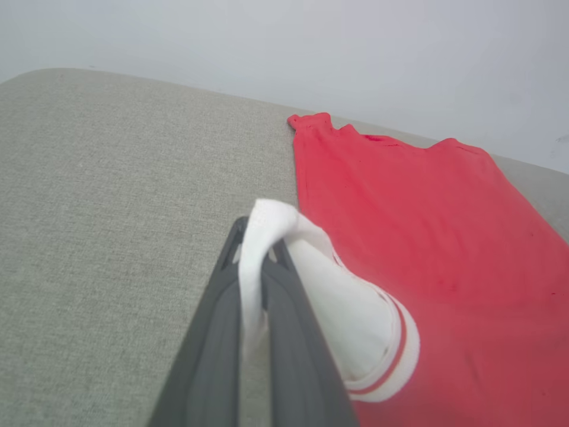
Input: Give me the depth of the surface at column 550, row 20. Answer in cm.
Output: 54.6 cm
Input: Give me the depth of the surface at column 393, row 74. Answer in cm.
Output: 61.0 cm
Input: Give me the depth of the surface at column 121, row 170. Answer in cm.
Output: 26.4 cm
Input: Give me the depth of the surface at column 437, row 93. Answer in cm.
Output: 64.0 cm
